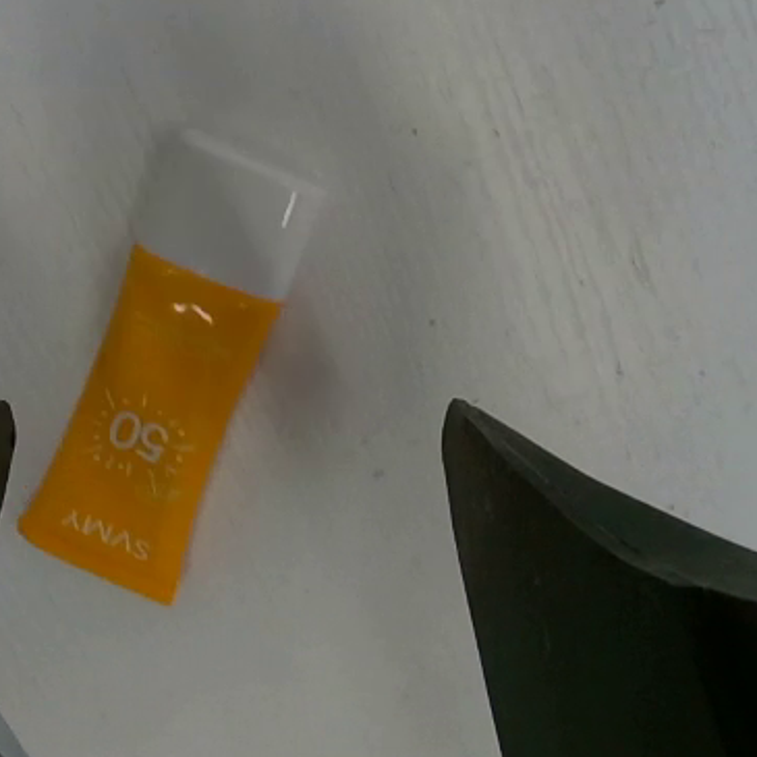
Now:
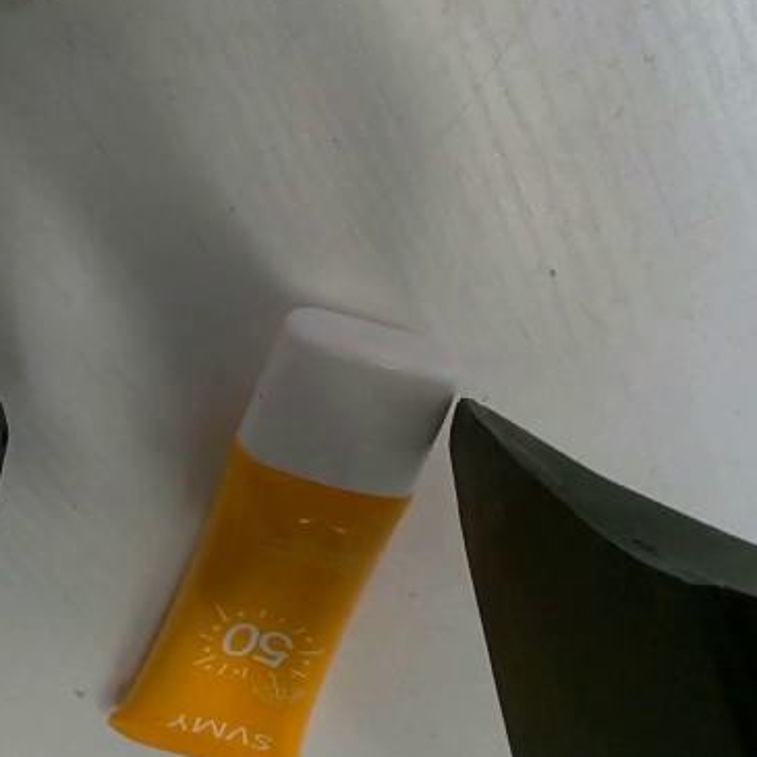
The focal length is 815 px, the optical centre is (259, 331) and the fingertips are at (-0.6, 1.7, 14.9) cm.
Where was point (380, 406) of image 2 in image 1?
[257, 210]
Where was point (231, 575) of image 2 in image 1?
[117, 358]
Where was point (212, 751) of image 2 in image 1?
[100, 562]
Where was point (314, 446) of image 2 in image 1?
[194, 238]
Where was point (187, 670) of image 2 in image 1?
[79, 461]
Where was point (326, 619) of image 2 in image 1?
[198, 412]
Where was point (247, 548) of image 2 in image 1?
[130, 331]
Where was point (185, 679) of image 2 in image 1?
[77, 470]
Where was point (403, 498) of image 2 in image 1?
[276, 302]
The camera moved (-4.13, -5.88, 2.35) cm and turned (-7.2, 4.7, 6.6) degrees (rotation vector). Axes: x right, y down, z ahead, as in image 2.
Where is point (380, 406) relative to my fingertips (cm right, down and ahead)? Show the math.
Same point in image 1: (257, 210)
Lens distortion: small
Without the rotation = (257, 210) rotated by (7.2, -4.7, -6.6) degrees = (169, 107)
Disparity in y = 107 - 406 = -299 px
Pixels from centre = 107 - 331 = -224 px
Depth = (focal length * move down - pixels from centre * move ahead) / disparity = (815 * (-5.88) - (-224) * 2.35) / (-299) = (-4792.2 - (-526.4)) / (-299) = -4265.8 / (-299) = 14.3 cm
Right of the camera = (x - centre x) * depth / focal length = (380 - 259) * 14.3 / 815 = 2.1 cm
Down from the camera = (y - centre y) * depth / focal length = (406 - 331) * 14.3 / 815 = 1.3 cm
Offset = (right, down, depth) - fingertips = (2.1, 1.3, 14.3) - (-0.6, 1.7, 14.9) = (2.7, -0.4, -0.6) cm
Would the fingertips close on that exact spot? maybe
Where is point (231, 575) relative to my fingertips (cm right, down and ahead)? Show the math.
Same point in image 1: (117, 358)
Lens distortion: small
Without the rotation = (117, 358) rotated by (7.2, -4.7, -6.6) degrees = (45, 276)
Disparity in y = 276 - 575 = -299 px
Pixels from centre = 276 - 331 = -55 px
Depth = (focal length * move down - pixels from centre * move ahead) / disparity = (815 * (-5.88) - (-55) * 2.35) / (-299) = (-4792.2 - (-129.25)) / (-299) = -4662.95 / (-299) = 15.6 cm
Right of the camera = (x - centre x) * depth / focal length = (231 - 259) * 15.6 / 815 = -0.5 cm
Down from the camera = (y - centre y) * depth / focal length = (575 - 331) * 15.6 / 815 = 4.7 cm
Offset = (right, down, depth) - fingertips = (-0.5, 4.7, 15.6) - (-0.6, 1.7, 14.9) = (0.1, 3.0, 0.7) cm
Would the fingertips close on that exact spot? no
